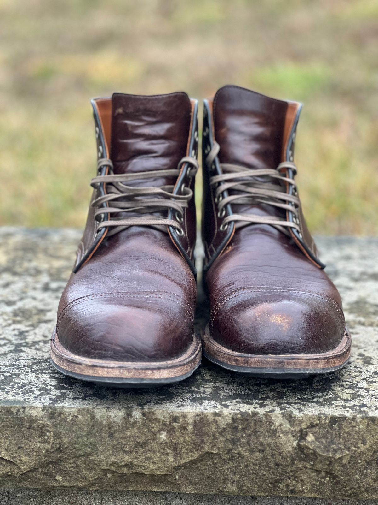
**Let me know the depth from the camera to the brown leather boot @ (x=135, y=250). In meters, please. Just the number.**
0.630

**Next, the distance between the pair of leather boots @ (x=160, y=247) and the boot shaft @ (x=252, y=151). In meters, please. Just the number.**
0.130

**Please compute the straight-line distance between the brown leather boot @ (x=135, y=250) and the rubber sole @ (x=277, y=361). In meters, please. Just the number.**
0.148

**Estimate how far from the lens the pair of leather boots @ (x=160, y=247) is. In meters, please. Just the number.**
0.638

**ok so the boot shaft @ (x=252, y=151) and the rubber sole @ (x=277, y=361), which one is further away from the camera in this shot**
boot shaft

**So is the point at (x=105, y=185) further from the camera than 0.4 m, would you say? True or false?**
True

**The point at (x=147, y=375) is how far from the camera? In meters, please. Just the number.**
0.534

